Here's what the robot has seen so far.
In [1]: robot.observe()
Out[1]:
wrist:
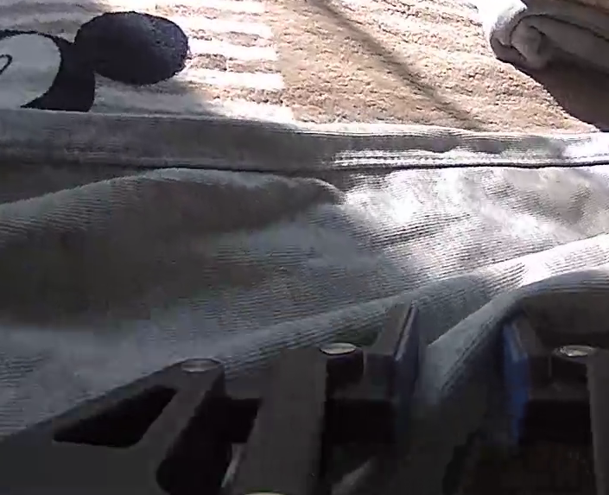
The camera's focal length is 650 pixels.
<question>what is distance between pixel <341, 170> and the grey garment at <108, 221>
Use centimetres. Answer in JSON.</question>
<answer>{"estimate_cm": 10}</answer>
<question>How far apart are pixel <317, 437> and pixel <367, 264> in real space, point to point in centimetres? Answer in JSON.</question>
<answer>{"estimate_cm": 12}</answer>
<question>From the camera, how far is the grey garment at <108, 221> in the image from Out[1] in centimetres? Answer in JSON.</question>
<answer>{"estimate_cm": 17}</answer>
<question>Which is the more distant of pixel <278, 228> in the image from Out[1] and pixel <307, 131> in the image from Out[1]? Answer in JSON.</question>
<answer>{"estimate": "pixel <307, 131> in the image from Out[1]"}</answer>
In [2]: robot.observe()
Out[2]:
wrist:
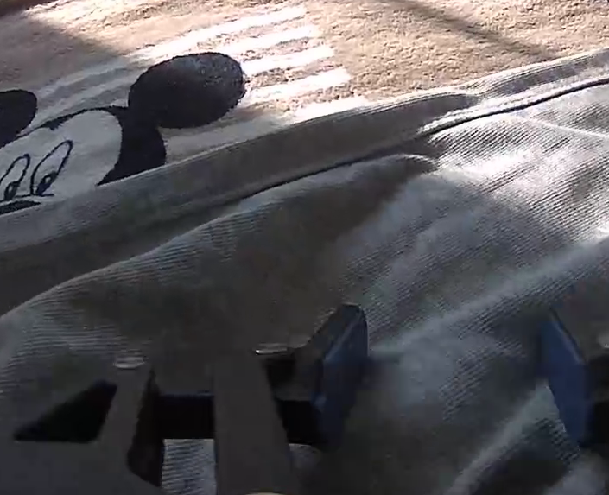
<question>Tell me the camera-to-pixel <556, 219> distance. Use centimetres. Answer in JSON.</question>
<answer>{"estimate_cm": 19}</answer>
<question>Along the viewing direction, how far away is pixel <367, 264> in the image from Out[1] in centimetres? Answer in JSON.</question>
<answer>{"estimate_cm": 20}</answer>
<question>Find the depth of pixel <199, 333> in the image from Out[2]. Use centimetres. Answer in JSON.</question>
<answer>{"estimate_cm": 16}</answer>
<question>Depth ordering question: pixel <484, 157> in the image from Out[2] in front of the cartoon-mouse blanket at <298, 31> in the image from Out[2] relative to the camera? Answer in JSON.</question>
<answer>{"estimate": true}</answer>
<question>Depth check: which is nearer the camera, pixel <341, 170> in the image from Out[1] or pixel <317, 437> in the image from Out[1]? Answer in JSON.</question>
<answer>{"estimate": "pixel <317, 437> in the image from Out[1]"}</answer>
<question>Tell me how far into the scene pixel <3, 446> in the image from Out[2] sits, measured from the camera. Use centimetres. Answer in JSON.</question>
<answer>{"estimate_cm": 7}</answer>
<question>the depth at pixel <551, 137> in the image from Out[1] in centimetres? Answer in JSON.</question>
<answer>{"estimate_cm": 29}</answer>
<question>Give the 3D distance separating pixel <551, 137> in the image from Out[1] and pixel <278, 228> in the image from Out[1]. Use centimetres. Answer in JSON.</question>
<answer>{"estimate_cm": 16}</answer>
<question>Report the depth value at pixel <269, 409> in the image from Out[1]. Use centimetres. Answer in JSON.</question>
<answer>{"estimate_cm": 9}</answer>
